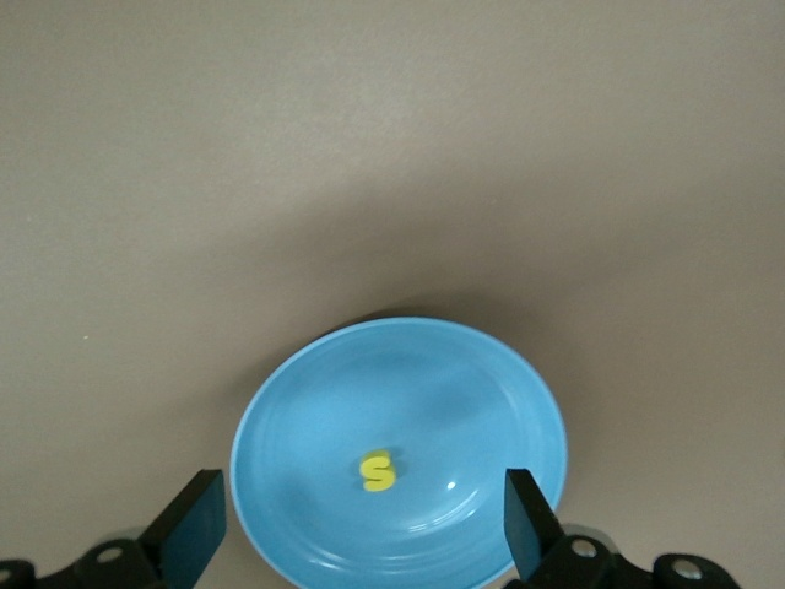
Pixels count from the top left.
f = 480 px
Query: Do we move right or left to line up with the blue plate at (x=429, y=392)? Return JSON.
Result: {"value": "right"}
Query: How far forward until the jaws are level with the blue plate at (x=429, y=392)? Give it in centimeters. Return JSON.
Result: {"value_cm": 12.0}
